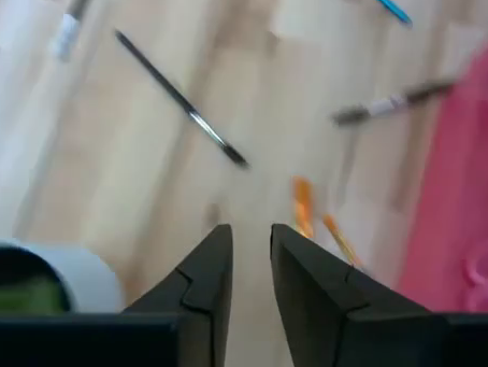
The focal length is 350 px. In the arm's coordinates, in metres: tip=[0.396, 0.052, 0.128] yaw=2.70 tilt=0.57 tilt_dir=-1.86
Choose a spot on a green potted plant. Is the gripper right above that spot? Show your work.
Green potted plant: pixel (15, 276)
Going straight down, the gripper lands at: (256, 245)
Gap right in the image ≈ -0.126 m
Gap up in the image ≈ -0.017 m
Image right, in the arm's axes = (cos(yaw), sin(yaw)) = (cos(2.70), sin(2.70)) = (-0.904, 0.427)
Image up, in the arm's axes = (-sin(yaw), cos(yaw)) = (-0.427, -0.904)
Move = gap right × image right + gap up × image up = -0.126 × (-0.904, 0.427) + (-0.017) × (-0.427, -0.904) = (0.121, -0.038) m
New position = tip + move = (0.396, 0.052) + (0.121, -0.038) = (0.517, 0.014) m
Distance to move = √(0.121² + (-0.038)²) = 0.127 m
Lined up (within 0.02 m)? 0.127 ≥ 0.02, so no
